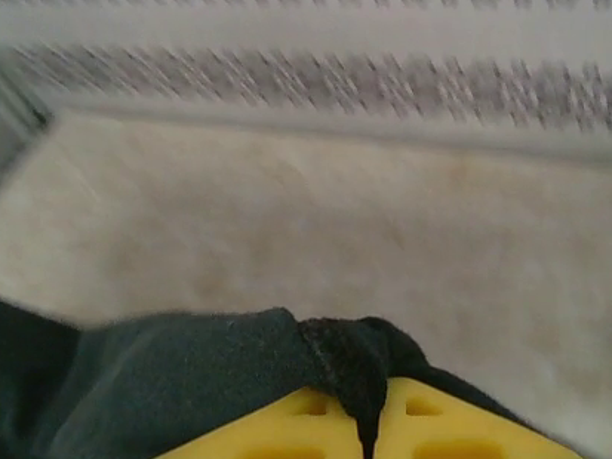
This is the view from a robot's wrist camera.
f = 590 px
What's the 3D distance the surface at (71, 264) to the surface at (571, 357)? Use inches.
19.6
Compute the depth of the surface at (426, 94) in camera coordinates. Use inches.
21.7
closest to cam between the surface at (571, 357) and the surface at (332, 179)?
surface at (571, 357)
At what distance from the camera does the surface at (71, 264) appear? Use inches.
25.3
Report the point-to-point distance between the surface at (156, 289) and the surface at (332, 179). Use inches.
8.1
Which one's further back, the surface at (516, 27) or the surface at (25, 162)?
surface at (25, 162)
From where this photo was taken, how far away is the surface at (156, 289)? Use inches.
23.2
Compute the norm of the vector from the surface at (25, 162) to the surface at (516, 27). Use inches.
24.5
